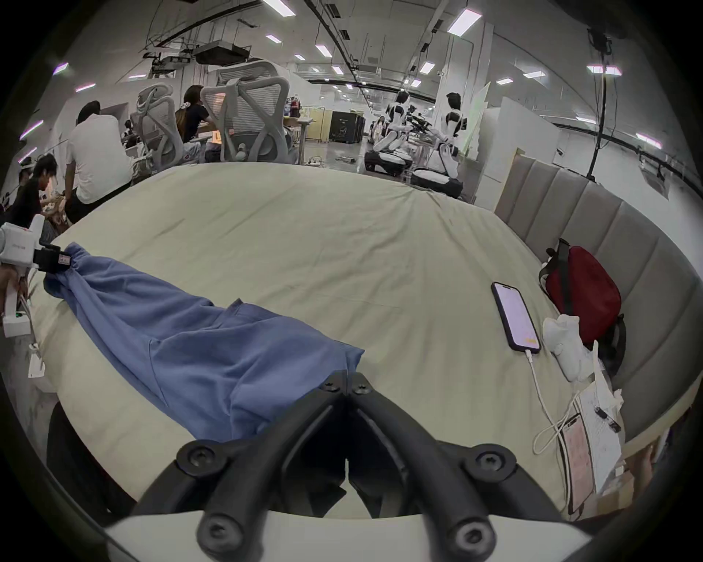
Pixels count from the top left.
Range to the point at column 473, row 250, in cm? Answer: 47.0 cm.
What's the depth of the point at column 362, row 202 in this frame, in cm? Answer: 57.8 cm.
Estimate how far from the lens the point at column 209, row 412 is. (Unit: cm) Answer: 11.8 cm.
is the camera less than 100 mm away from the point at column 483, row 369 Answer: No.
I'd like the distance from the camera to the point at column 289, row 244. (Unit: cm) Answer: 36.2 cm.
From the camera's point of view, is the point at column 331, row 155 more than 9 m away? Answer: No.
